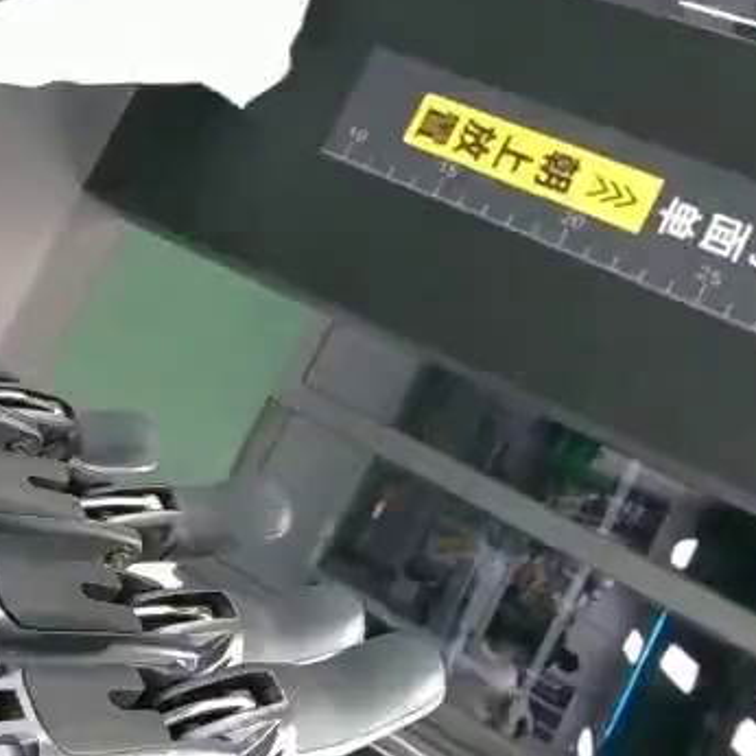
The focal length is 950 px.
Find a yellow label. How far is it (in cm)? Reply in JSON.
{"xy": [475, 138], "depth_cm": 34.7}
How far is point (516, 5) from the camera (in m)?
0.354
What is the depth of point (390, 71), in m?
0.364
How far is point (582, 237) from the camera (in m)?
0.326
